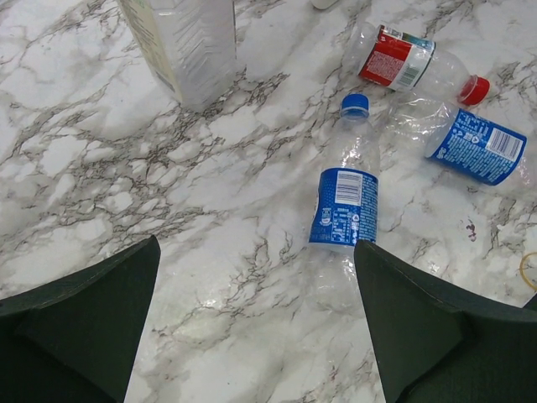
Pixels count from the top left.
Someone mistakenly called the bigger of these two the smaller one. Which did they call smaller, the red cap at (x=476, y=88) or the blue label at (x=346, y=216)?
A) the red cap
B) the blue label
B

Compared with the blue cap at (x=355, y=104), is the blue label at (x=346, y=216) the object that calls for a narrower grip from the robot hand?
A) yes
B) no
B

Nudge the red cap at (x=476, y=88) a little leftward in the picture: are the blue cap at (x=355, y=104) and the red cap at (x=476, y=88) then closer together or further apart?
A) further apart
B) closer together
B

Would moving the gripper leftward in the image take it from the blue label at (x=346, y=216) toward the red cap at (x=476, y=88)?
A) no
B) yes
A

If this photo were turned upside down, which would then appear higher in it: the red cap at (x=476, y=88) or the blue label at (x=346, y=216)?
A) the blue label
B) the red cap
A

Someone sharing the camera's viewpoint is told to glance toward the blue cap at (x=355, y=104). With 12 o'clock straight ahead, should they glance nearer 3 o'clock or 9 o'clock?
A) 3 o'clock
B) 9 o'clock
A

